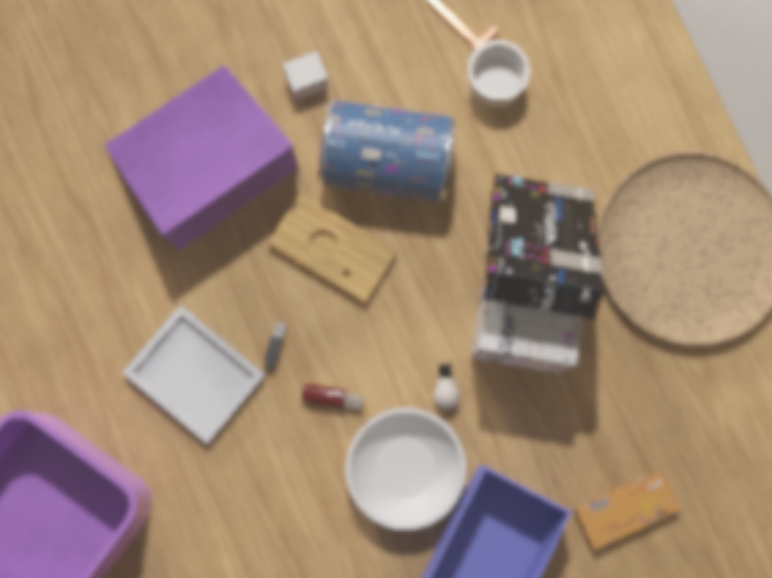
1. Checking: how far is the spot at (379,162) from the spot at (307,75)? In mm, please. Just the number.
114
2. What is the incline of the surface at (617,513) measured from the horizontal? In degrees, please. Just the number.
1
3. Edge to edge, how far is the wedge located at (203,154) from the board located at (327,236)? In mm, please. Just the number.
22
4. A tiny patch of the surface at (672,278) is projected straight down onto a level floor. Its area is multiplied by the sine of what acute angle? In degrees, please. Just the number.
90
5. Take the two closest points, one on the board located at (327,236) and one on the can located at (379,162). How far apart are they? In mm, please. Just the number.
18
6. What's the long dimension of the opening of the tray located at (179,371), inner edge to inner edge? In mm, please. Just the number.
82
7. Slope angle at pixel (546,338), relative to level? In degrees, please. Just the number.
0
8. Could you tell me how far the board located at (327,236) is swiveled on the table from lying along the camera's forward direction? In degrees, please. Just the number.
63
